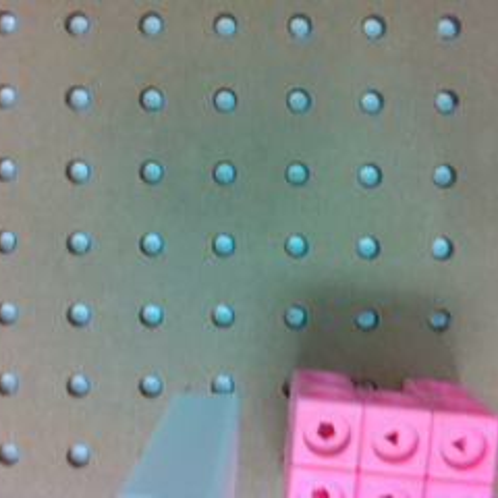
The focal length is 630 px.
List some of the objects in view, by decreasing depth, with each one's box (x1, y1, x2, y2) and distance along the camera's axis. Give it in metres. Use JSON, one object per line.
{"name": "pink plastic block", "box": [359, 390, 432, 479], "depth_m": 0.185}
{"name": "pink plastic block", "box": [284, 369, 363, 471], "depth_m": 0.183}

